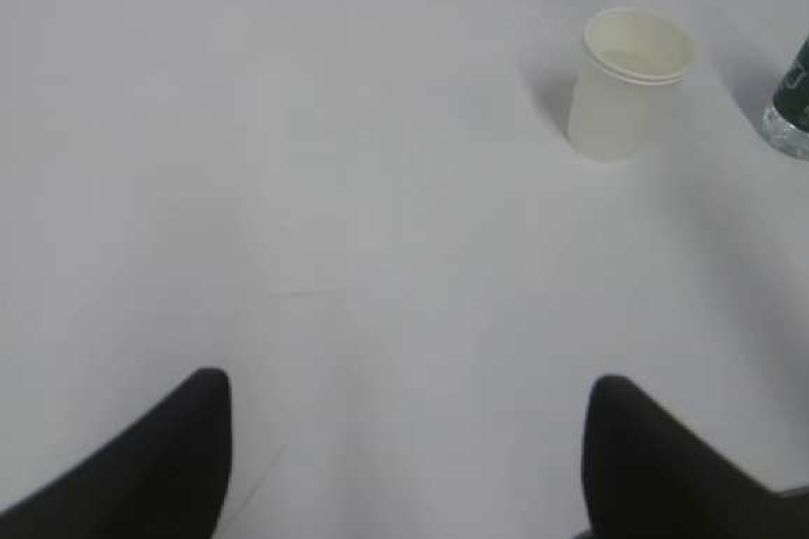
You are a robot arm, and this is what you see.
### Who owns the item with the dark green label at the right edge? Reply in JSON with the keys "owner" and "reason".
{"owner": null, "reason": "The photo can't show who owns it."}

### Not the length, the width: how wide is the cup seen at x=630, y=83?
5.9 centimeters

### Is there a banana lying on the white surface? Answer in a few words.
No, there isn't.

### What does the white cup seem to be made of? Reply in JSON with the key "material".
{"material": "paper"}

